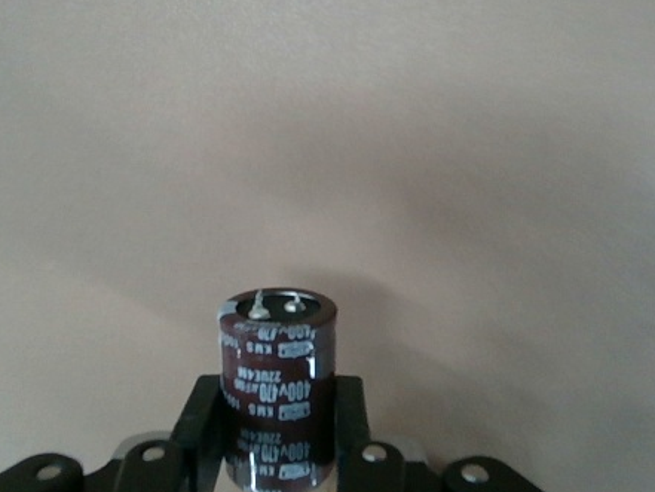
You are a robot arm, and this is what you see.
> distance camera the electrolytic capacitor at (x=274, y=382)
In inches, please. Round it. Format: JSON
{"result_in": 5}
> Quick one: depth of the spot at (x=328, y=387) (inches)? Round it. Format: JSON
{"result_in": 6}
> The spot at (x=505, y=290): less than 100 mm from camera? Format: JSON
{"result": false}
